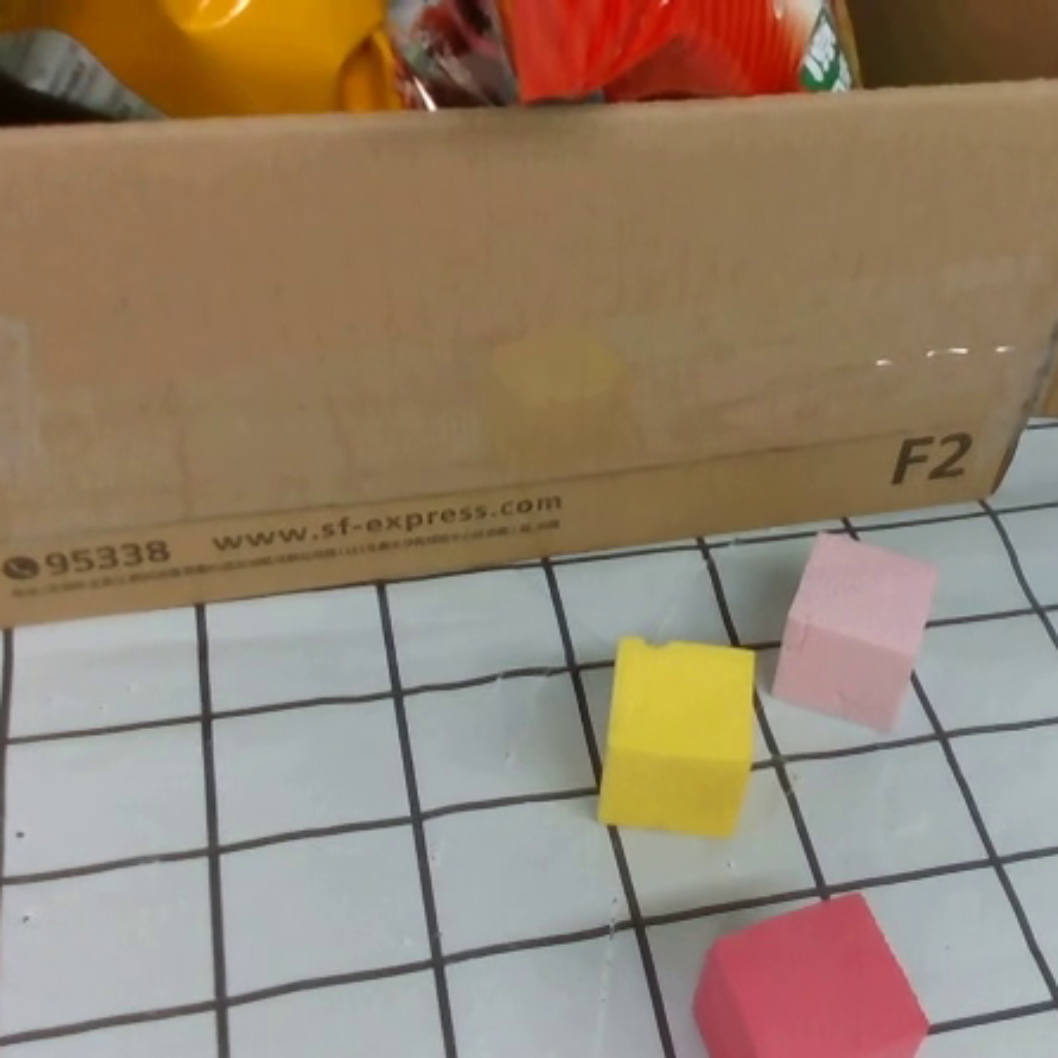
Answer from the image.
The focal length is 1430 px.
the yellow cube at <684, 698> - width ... 1.5 inches.
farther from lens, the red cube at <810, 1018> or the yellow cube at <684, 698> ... The yellow cube.
